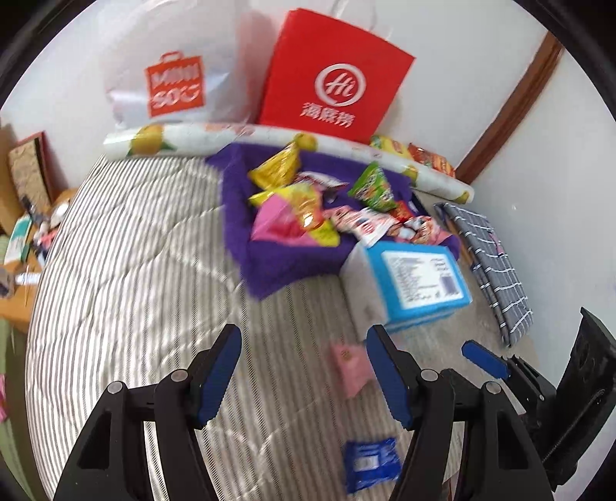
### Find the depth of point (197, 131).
~0.276 meters

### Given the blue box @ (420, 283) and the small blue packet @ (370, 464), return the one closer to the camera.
the small blue packet

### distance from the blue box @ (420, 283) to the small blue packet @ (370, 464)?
~0.182 meters

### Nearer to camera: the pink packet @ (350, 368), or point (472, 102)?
the pink packet @ (350, 368)

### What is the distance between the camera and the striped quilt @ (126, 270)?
~0.192 meters

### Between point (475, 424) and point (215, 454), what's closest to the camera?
point (475, 424)

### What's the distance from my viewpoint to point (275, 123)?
~0.356 meters

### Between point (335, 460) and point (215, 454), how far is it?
~0.102 meters

